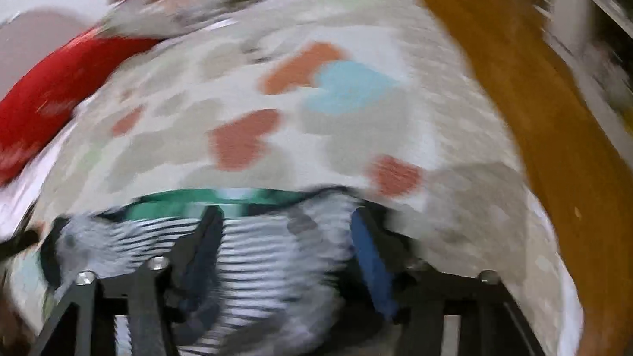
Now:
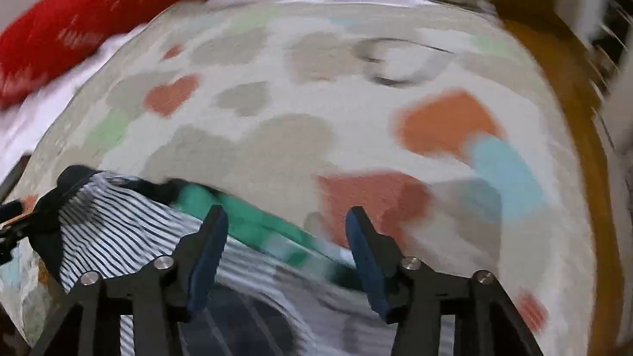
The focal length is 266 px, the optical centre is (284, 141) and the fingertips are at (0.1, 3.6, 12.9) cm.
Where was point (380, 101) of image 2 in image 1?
[255, 73]
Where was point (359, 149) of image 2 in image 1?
[236, 106]
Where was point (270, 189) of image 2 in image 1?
[180, 147]
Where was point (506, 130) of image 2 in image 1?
[352, 52]
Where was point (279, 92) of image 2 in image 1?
[192, 93]
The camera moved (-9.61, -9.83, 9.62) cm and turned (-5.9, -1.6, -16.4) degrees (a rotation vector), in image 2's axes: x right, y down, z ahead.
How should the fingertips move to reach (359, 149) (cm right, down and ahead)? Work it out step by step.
Match in image 1: (236, 106)
Lens distortion: small
Without the rotation = (236, 106) rotated by (5.9, 1.6, 16.4) degrees = (259, 67)
Disparity in x = 259 - 359 = -100 px
Pixels from centre = 259 - 284 = -25 px
Depth = (focal length * move right - pixels from centre * move ahead) / disparity = (266 * (-9.61) - (-25) * 9.62) / (-100) = (-2556.26 - (-240.5)) / (-100) = -2315.76 / (-100) = 23.2 cm
Right of the camera ≈ 6.7 cm
Down from the camera ≈ 0.8 cm
Offset = (right, down, depth) - fingertips = (6.7, 0.8, 23.2) - (0.1, 3.6, 12.9) = (6.6, -2.8, 10.3) cm
Between the fingers? no
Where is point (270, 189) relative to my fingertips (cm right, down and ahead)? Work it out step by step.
Match in image 1: (180, 147)
Lens distortion: small
Without the rotation = (180, 147) rotated by (5.9, 1.6, 16.4) degrees = (194, 91)
Disparity in y = 91 - 189 = -98 px
Pixels from centre = 91 - 141 = -50 px
Depth = (focal length * move down - pixels from centre * move ahead) / disparity = (266 * (-9.83) - (-50) * 9.62) / (-98) = (-2614.78 - (-481)) / (-98) = -2133.78 / (-98) = 21.8 cm
Right of the camera = (x - centre x) * depth / focal length = (270 - 284) * 21.8 / 266 = -1.1 cm
Down from the camera = (y - centre y) * depth / focal length = (189 - 141) * 21.8 / 266 = 3.9 cm
Offset = (right, down, depth) - fingertips = (-1.1, 3.9, 21.8) - (0.1, 3.6, 12.9) = (-1.2, 0.3, 8.9) cm
Between the fingers? no
